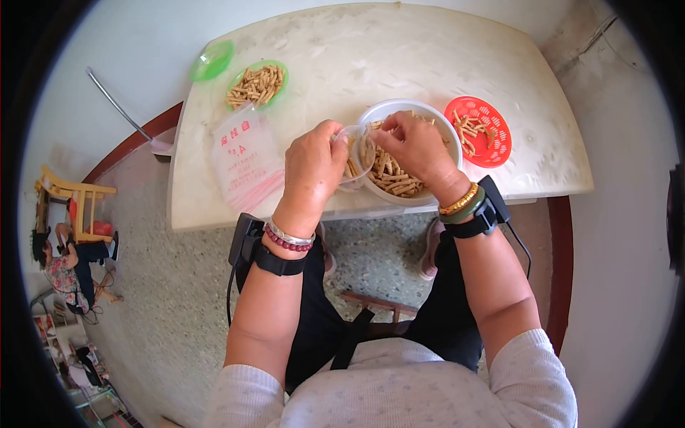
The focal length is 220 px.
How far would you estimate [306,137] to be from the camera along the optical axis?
23.3 centimetres

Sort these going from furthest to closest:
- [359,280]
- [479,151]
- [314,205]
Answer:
[359,280]
[479,151]
[314,205]

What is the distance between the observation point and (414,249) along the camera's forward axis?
2.749ft

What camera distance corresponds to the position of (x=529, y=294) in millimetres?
217

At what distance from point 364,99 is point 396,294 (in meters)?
0.691

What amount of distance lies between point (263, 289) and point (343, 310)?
2.085 ft

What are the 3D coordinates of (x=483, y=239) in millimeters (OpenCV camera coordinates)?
(166, 25, 237)

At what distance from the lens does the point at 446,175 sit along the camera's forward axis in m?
0.239

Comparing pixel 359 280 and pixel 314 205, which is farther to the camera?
pixel 359 280

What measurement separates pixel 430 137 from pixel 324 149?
5.14 inches

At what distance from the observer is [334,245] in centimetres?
83.7

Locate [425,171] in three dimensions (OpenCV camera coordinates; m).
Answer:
(0.087, -0.057, 0.244)

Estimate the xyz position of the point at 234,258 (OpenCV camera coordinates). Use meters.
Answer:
(-0.156, 0.052, 0.261)

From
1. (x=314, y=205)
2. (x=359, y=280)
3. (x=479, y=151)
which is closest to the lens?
(x=314, y=205)

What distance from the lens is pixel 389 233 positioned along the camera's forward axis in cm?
84.2

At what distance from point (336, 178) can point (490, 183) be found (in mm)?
217

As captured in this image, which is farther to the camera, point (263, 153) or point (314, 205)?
point (263, 153)

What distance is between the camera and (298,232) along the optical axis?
0.796ft

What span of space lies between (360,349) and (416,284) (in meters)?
0.524

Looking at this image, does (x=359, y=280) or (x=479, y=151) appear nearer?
(x=479, y=151)

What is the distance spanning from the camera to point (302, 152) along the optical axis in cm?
23.2

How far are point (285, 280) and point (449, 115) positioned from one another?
1.380 ft

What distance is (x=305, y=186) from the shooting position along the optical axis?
0.747 feet
